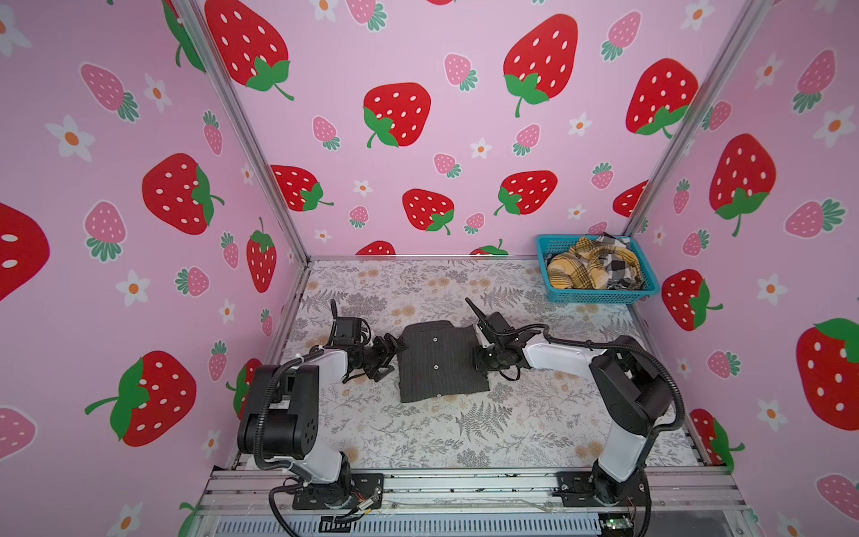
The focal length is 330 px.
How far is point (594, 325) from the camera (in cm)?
104.8
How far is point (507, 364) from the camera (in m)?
0.727
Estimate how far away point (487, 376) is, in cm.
92.4
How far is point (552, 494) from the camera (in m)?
0.749
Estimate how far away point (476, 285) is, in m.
1.155
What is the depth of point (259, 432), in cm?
40.5
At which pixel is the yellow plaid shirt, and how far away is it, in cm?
(585, 265), 108.1 cm
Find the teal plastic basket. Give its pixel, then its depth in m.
(548, 245), 1.179 m
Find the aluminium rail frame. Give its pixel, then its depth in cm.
(232, 491), 76.6 cm
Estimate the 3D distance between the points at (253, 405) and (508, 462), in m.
0.597
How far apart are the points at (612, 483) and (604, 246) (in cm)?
73.6
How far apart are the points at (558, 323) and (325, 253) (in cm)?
87.4
